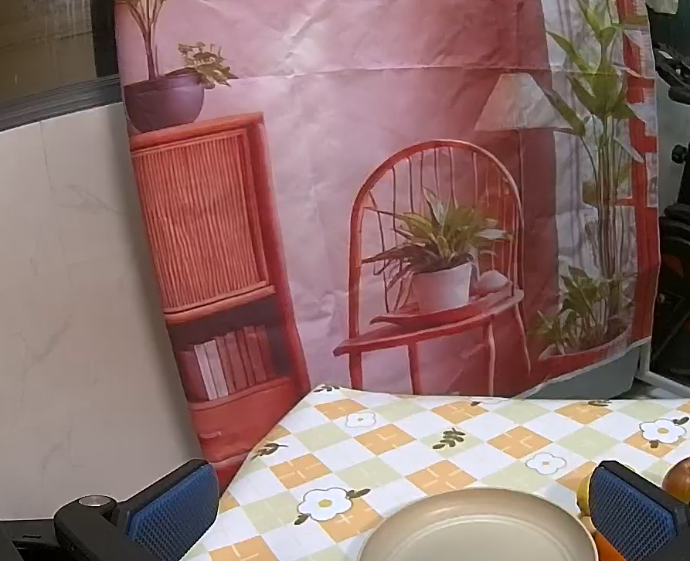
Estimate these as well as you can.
When the point at (219, 234) and the point at (56, 410) are compared by distance to the camera, the closer is the point at (219, 234).
The estimated depth of the point at (171, 433) from the camera is 48 in.
Measured from the camera, the farther of the point at (130, 6) and the point at (158, 394) is the point at (158, 394).
The point at (655, 27) appears at a camera distance of 64 in.
The estimated depth of the point at (264, 146) from the camera is 36 in.
Going straight from the point at (219, 234) to the point at (130, 6) covers 16 in.
